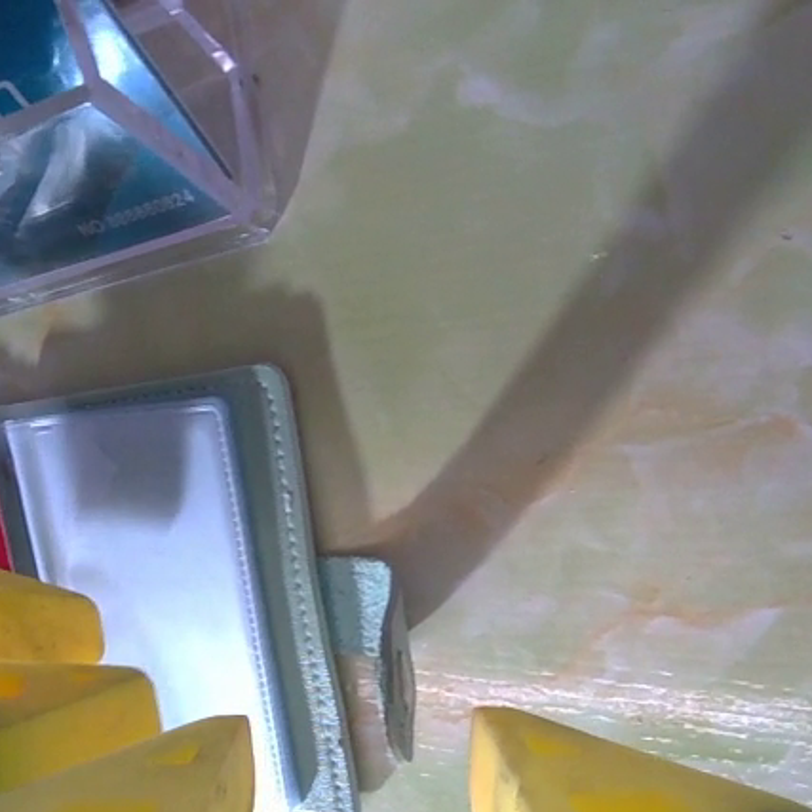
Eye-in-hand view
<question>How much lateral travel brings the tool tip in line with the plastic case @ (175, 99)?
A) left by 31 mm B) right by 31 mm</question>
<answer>A</answer>
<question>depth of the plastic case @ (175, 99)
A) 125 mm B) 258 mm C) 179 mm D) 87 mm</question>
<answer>A</answer>
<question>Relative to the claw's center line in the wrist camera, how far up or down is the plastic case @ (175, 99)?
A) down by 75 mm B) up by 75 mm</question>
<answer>B</answer>
